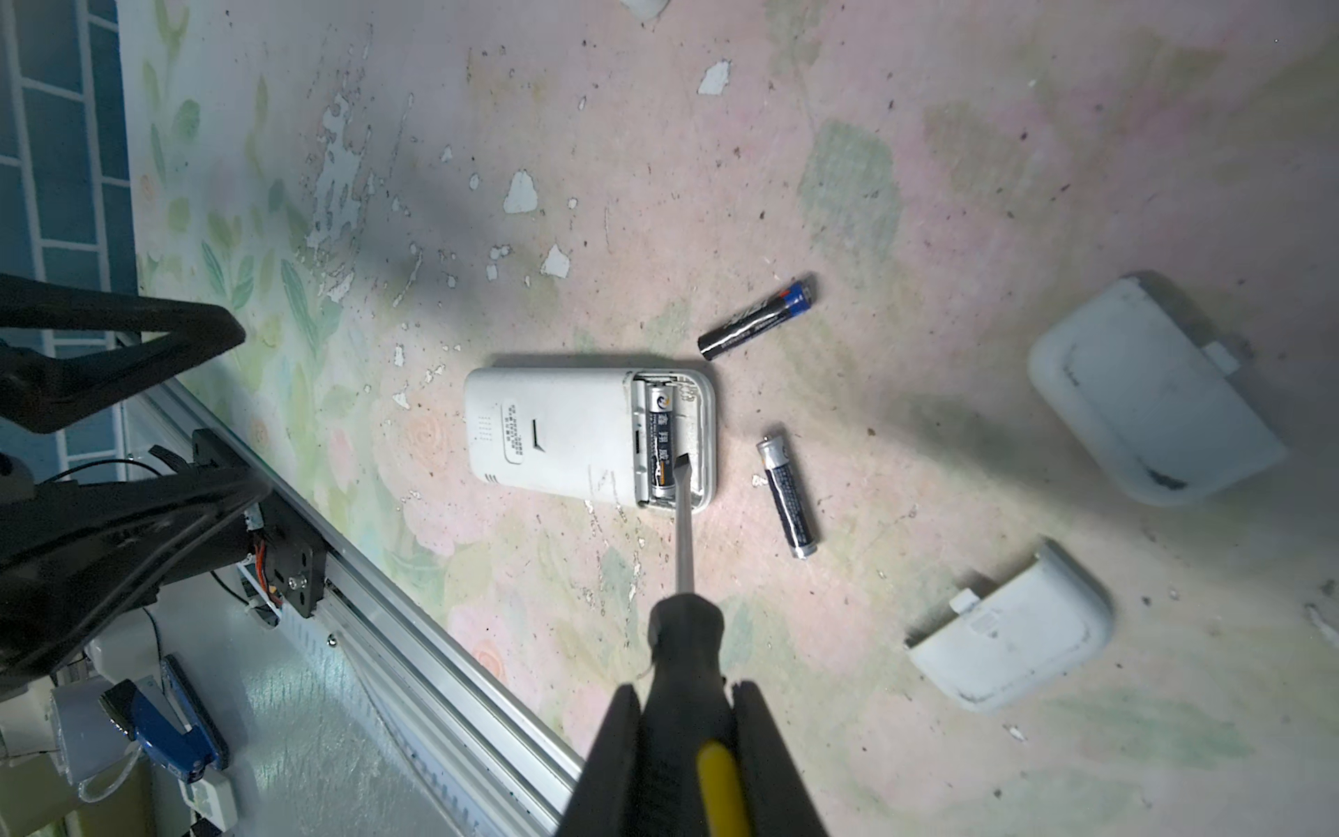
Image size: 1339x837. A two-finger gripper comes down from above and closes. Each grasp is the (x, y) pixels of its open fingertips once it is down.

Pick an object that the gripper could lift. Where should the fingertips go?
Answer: [[739, 281], [770, 365]]

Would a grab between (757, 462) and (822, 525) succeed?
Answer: No

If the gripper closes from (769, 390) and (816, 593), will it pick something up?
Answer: Yes

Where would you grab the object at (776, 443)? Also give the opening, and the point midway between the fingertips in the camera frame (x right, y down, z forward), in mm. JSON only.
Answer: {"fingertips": [[751, 503], [830, 482]], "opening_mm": 31, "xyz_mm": [41, 20, 178]}

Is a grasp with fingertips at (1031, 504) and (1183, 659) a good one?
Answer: No

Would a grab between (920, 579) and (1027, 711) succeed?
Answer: Yes

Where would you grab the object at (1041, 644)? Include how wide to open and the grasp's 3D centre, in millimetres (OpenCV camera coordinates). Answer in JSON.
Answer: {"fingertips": [[937, 557], [1068, 704]], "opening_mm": 54, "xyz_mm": [102, 57, 151]}

